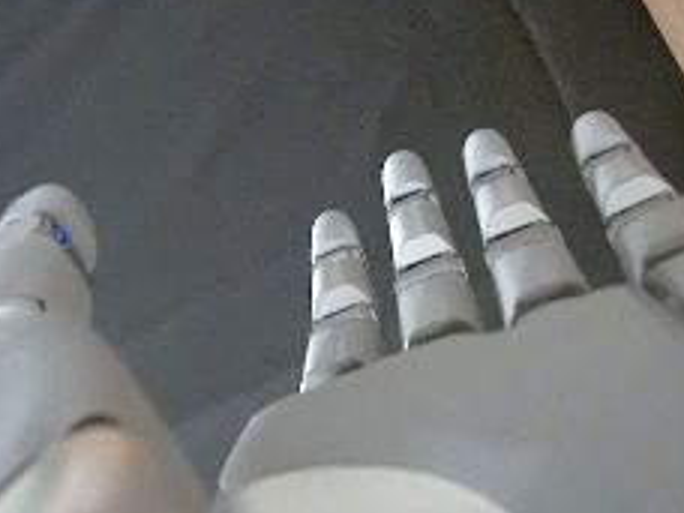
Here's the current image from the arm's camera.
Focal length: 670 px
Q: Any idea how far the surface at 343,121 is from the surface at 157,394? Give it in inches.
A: approx. 10.4 in
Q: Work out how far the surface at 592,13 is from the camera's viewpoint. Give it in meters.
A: approx. 0.537 m
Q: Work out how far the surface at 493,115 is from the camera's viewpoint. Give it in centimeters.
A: approx. 53.7 cm
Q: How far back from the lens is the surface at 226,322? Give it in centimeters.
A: approx. 56.4 cm
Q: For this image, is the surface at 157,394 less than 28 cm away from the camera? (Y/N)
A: N
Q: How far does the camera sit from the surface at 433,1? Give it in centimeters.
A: approx. 59.6 cm
